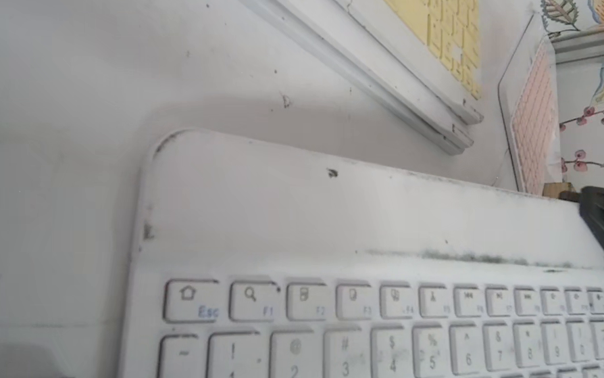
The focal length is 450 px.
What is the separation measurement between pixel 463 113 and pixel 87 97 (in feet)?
0.71

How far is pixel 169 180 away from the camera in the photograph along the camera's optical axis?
0.364 feet

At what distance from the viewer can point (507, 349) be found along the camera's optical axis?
15.9 centimetres

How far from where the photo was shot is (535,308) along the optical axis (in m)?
0.17

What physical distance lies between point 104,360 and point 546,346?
0.489 feet

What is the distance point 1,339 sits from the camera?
0.298 feet

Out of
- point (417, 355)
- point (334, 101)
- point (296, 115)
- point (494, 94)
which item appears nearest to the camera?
point (417, 355)

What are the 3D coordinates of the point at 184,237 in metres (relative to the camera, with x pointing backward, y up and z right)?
(-0.110, -0.010, -0.028)

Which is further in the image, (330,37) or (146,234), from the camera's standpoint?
(330,37)

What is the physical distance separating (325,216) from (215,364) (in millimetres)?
46

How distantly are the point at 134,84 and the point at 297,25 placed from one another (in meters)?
0.07

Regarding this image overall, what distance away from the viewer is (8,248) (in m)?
0.09

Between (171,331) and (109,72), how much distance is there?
5.9cm

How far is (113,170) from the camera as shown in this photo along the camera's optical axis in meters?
0.11

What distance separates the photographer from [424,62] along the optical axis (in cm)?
22.2

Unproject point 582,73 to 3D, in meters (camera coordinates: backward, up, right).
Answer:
(-0.719, 0.177, 0.455)

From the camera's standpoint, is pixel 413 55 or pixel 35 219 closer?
pixel 35 219

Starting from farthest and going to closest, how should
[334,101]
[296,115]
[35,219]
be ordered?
[334,101] > [296,115] > [35,219]

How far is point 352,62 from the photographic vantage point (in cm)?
18.8

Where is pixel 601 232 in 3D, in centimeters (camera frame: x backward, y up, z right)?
(-20.0, -1.7, 13.2)

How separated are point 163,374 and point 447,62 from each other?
207mm

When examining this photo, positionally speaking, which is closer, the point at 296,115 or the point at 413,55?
the point at 296,115

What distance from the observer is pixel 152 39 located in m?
0.12
